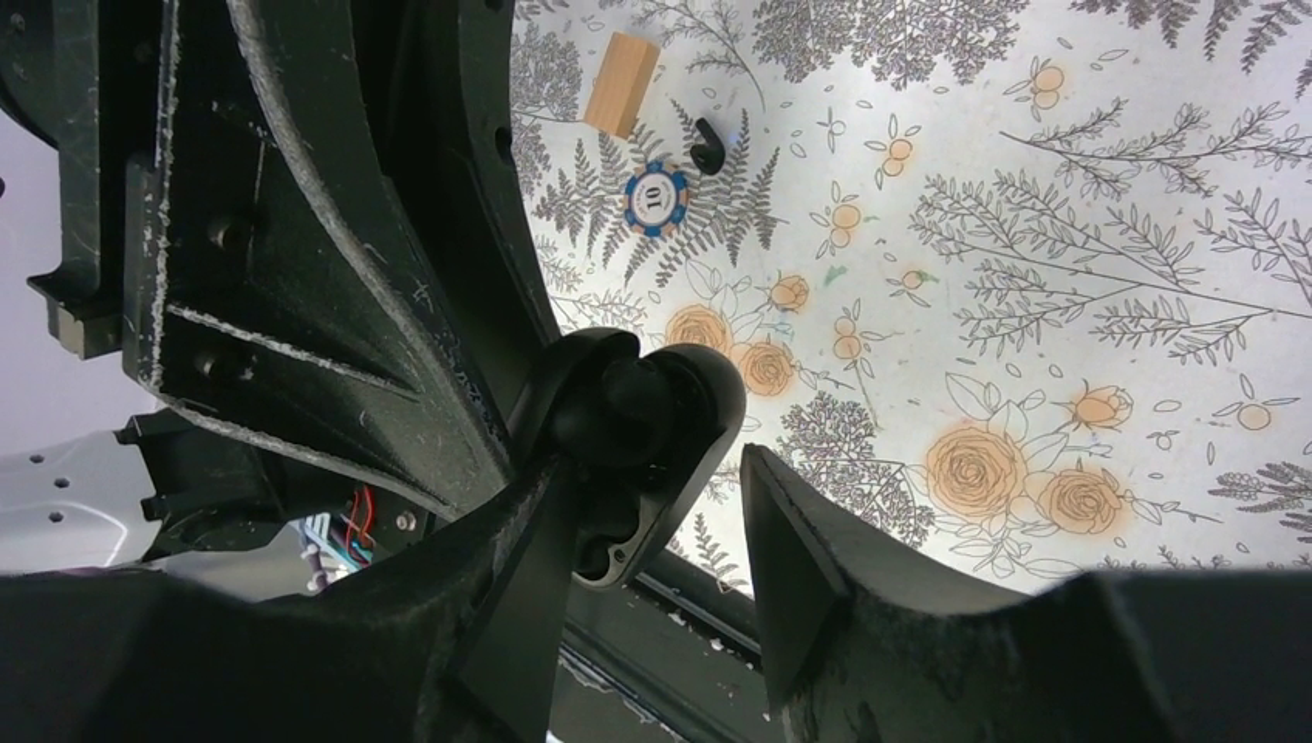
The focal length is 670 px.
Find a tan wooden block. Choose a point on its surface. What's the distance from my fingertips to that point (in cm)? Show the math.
Where the fingertips would meet: at (658, 461), depth: about 14.9 cm
Tan wooden block: at (630, 53), depth: about 35.3 cm
Forward = object depth - fingertip depth = 35.3 - 14.9 = 20.4 cm
Right of the fingertips: about -1.6 cm
Down from the fingertips: about -19.1 cm
Distance = sqrt(forward^2 + right^2 + down^2) = sqrt(20.4^2 + (-1.6)^2 + (-19.1)^2) = 28.0 cm
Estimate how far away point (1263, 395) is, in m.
0.24
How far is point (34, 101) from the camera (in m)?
0.13
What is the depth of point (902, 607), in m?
0.06
